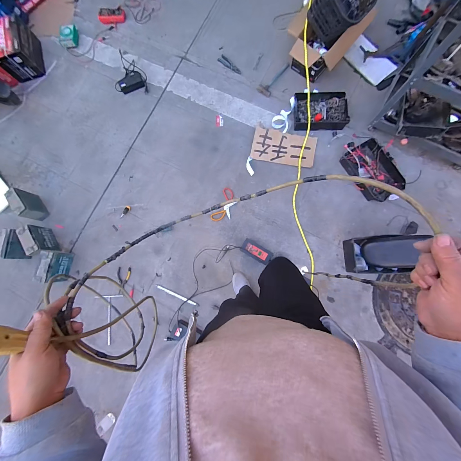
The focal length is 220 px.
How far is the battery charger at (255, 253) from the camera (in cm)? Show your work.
Opposite edges: (243, 242), (270, 260)
True size across the view ~ 19.2 cm
Apparent size = sqrt((270 - 243)**2 + (260 - 242)**2) = 32 px
Distance from the camera = focal length * true size / apparent size = 220 * 19.2 / 32 = 132.0 cm
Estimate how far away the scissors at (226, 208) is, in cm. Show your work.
Opposite edges: (231, 189), (215, 221)
True size across the view ~ 22.4 cm
Apparent size = sqrt((231 - 215)**2 + (221 - 189)**2) = 36 px
Distance from the camera = focal length * true size / apparent size = 220 * 22.4 / 36 = 136.9 cm
